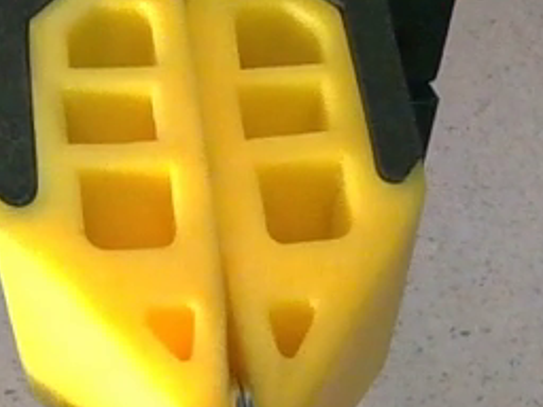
point-to-point distance the surface at (204, 372)–the surface at (503, 94): 530 millimetres
distant one of the surface at (357, 335), the surface at (520, 92): the surface at (520, 92)
the surface at (503, 94) camera distance: 578 millimetres
